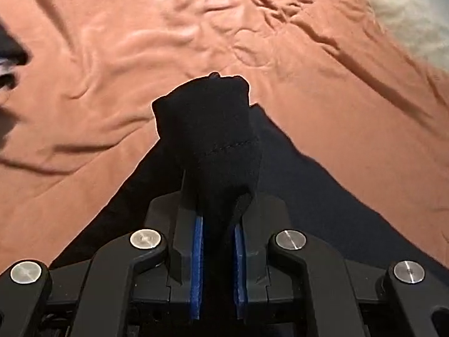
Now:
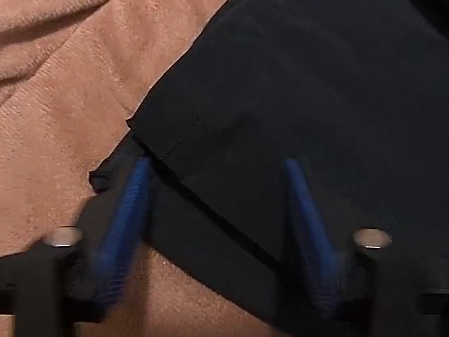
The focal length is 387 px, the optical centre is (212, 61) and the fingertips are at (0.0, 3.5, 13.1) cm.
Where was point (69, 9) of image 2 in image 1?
[97, 143]
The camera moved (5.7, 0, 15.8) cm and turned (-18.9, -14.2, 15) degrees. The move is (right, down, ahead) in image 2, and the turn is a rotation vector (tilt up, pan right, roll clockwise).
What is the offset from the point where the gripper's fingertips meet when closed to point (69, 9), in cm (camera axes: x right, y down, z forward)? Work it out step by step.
In image 1: (97, 143)
Lens distortion: small
With the camera's turn undone = (97, 143) rotated by (18.9, 14.2, -15) degrees = (204, 27)
Parallax in x = 204 - 69 = 135 px
Pixels from centre = 204 - 212 = -8 px
Depth = (focal length * move right - pixels from centre * move ahead) / parallax = (387 * 5.7 - (-8) * 15.8) / 135 = (2205.9 - (-126.4)) / 135 = 2332.3 / 135 = 17.3 cm
Right of the camera ~ -6.8 cm
Down from the camera ~ -2.5 cm
Offset = (right, down, depth) - fingertips = (-6.8, -2.5, 17.3) - (0.0, 3.5, 13.1) = (-6.8, -6.0, 4.2) cm
Would closing now pinch that exact spot? no
